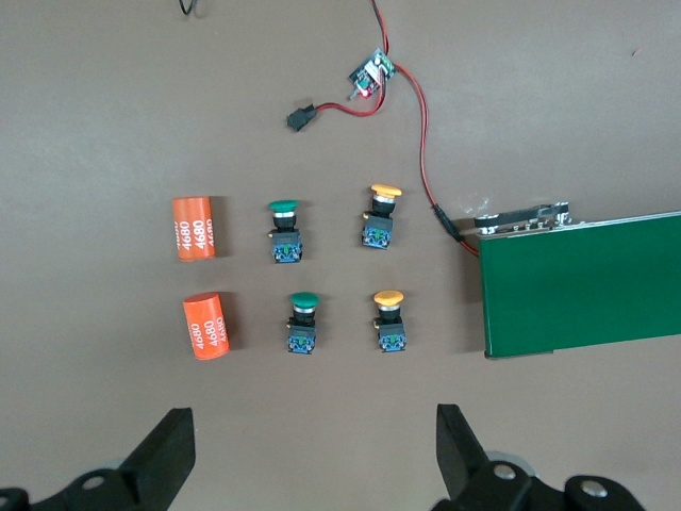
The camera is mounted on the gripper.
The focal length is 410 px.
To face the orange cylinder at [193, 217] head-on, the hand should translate 177 mm left and 84 mm up.
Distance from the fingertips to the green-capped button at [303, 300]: 381 mm.
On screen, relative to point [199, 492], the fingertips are higher.
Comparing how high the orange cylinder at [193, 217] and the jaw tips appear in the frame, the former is higher.
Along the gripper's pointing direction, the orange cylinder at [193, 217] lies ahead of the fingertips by 354 mm.
